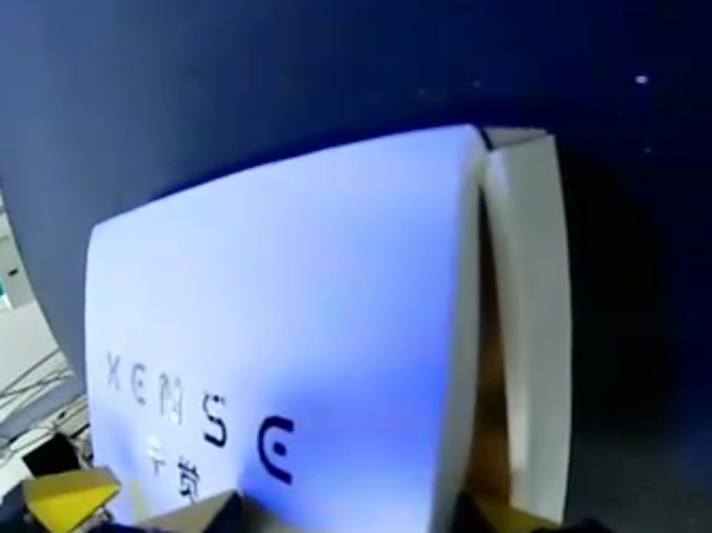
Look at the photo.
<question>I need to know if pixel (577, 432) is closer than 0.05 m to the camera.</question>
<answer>no</answer>
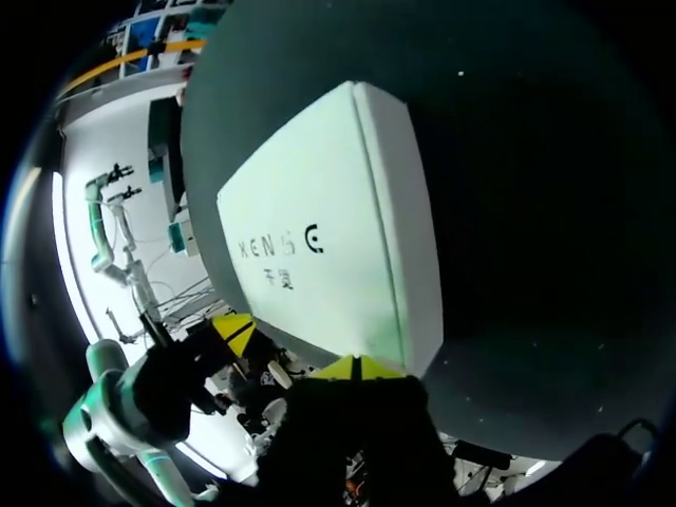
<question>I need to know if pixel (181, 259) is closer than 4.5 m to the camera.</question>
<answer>yes</answer>
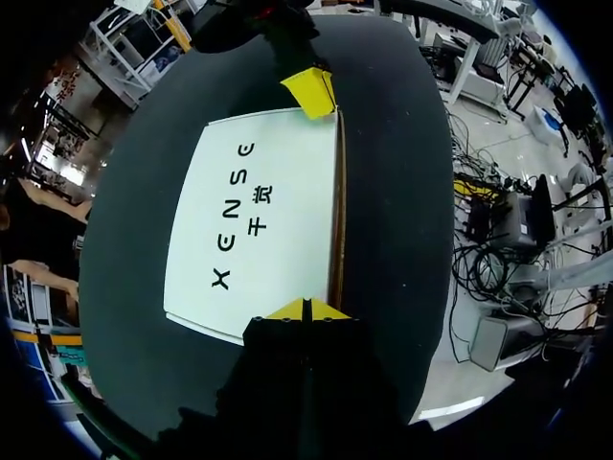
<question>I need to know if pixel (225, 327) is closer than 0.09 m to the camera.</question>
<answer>no</answer>
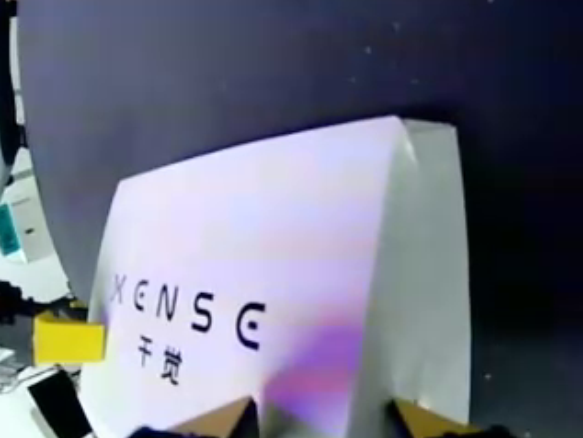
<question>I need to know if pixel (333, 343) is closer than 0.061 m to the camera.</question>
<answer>no</answer>
